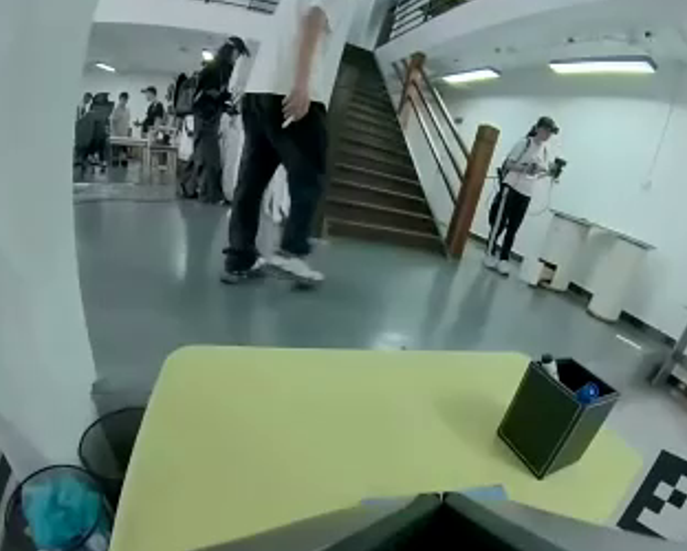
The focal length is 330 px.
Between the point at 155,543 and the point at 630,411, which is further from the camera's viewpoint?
the point at 630,411

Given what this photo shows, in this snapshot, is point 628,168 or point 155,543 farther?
point 628,168

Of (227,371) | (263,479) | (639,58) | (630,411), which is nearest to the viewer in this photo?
(263,479)

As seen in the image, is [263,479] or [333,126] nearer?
[263,479]

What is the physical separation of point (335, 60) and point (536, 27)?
2013 mm

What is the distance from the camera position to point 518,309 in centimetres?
207.1

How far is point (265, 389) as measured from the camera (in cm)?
40.3

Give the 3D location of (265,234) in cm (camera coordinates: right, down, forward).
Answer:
(-57.2, -30.0, 252.9)

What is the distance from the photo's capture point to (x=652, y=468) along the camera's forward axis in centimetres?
10.7

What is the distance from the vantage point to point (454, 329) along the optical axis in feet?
5.277

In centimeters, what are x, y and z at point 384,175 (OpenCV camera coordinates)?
(38.5, -102.7, 339.6)

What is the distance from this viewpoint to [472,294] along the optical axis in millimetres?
2160

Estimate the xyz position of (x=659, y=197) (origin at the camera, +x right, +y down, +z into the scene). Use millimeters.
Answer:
(2710, -836, 2127)

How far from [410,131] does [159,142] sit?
3486mm

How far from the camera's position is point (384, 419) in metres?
0.377

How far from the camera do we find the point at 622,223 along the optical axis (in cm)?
247.5

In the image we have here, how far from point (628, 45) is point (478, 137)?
1.753m

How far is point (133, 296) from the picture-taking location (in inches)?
56.35

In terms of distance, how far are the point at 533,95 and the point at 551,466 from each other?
4.590 m

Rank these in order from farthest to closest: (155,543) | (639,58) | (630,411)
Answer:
(639,58) → (630,411) → (155,543)

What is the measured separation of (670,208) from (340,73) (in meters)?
2.932

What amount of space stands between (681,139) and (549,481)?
3435 millimetres

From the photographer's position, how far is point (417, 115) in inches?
154.02
